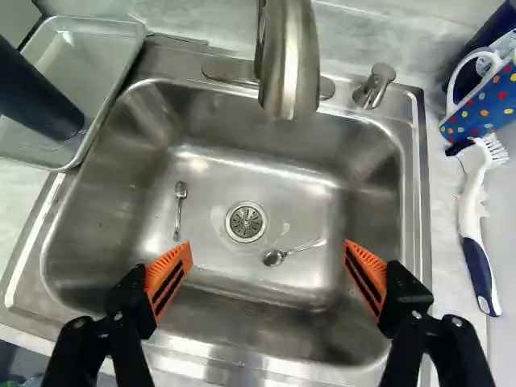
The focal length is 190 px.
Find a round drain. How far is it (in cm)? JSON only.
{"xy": [245, 222], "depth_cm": 51.4}
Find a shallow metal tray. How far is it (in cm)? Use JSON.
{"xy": [85, 56], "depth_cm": 38.2}
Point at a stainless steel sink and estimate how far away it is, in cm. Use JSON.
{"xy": [218, 178], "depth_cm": 53.4}
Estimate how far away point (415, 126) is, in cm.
36.2
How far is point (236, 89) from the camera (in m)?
0.37
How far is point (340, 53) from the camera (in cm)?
37.6
